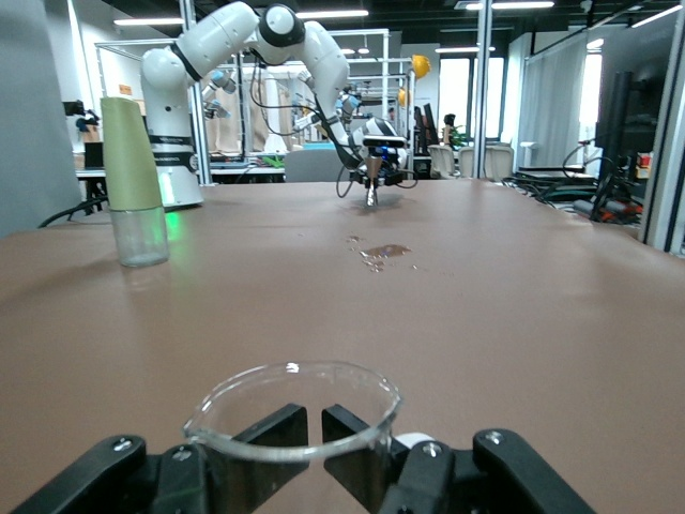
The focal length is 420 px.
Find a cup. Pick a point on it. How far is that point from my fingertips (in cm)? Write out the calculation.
Where the fingertips would meet: at (317, 409), depth ≈ 16.4 cm
Cup: at (293, 436), depth ≈ 13.5 cm
Ahead = object depth − fingertip depth = 13.5 − 16.4 = -2.9 cm
Right of the fingertips ≈ -0.6 cm
Down from the fingertips ≈ -0.2 cm
Total distance = √(ahead² + right² + down²) = √((-2.9)² + (-0.6)² + (-0.2)²) = 3.0 cm
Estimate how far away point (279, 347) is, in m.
0.36
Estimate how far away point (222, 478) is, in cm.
9.5
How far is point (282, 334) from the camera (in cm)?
38.8
